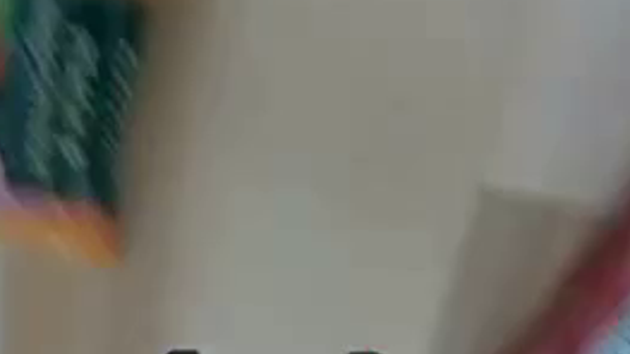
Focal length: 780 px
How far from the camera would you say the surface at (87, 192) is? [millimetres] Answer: 144 millimetres.
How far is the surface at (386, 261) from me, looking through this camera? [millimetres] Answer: 147 millimetres.
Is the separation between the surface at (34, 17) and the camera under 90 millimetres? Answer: No.
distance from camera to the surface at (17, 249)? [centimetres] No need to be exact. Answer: 15 centimetres.
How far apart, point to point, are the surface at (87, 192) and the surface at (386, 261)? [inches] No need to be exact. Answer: 2 inches.
